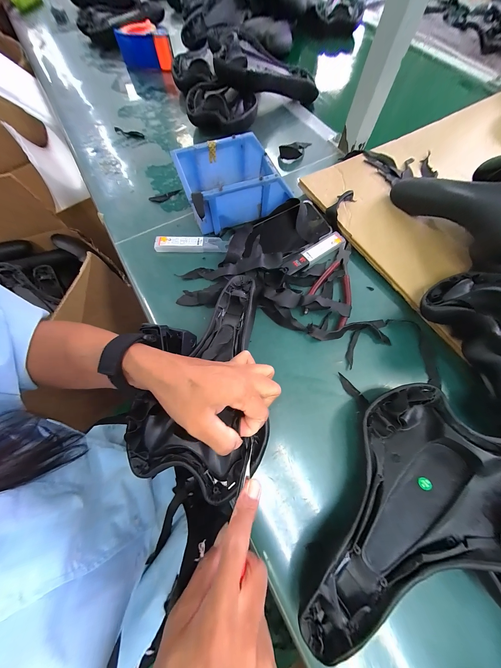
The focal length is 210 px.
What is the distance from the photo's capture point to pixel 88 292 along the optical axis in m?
0.468

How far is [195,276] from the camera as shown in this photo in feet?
1.132

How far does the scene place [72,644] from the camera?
0.490 feet

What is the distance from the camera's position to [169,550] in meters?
0.326

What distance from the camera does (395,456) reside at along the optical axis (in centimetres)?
22.2

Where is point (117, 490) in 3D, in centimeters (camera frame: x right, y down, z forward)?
(-17.9, 21.1, 28.5)

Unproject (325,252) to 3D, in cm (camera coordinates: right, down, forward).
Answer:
(12.6, -13.8, 35.4)

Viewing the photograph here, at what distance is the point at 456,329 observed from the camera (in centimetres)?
29.2

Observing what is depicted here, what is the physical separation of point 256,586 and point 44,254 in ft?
2.994

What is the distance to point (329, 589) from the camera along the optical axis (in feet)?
0.615

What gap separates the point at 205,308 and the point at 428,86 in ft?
2.394

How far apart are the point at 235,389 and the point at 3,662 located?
0.204 meters

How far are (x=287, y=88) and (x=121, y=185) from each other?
1.497 ft

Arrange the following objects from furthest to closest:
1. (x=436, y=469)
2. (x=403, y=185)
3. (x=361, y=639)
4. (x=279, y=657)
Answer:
(x=279, y=657) > (x=403, y=185) > (x=436, y=469) > (x=361, y=639)

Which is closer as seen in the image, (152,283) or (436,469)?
(436,469)

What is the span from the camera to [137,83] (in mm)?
559

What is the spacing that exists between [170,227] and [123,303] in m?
0.236

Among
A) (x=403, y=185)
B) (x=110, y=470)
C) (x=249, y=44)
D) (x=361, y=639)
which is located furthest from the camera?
(x=249, y=44)

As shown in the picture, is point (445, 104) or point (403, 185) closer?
point (403, 185)

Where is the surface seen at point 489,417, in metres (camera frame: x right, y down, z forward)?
(0.302, 0.106, 0.267)

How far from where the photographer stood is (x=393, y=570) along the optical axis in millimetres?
184

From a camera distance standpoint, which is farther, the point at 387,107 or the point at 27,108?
the point at 27,108

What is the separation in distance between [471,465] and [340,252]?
0.309 meters
